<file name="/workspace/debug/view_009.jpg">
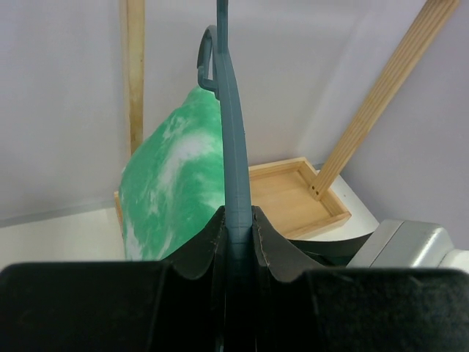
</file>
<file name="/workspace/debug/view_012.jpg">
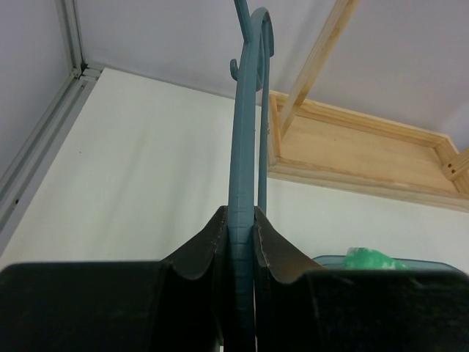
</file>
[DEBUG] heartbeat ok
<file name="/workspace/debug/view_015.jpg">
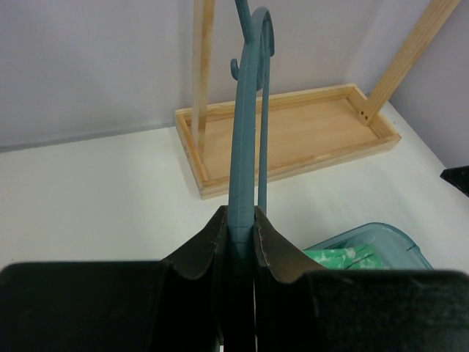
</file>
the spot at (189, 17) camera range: 564 millimetres
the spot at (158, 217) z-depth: 600 millimetres
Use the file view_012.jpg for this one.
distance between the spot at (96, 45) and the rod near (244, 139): 688 millimetres
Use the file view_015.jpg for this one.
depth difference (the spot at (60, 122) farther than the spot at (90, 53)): 100 millimetres
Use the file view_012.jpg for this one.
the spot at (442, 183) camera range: 766 millimetres
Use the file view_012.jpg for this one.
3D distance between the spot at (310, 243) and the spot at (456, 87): 587 millimetres
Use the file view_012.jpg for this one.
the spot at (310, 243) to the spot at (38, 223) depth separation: 116 millimetres
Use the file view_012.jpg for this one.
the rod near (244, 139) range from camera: 130 millimetres
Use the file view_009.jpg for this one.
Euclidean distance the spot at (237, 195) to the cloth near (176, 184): 113 millimetres
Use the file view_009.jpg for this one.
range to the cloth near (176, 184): 220 millimetres
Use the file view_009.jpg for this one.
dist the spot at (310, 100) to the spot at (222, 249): 717 millimetres
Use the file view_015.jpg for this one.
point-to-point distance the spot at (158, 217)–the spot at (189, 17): 410 millimetres
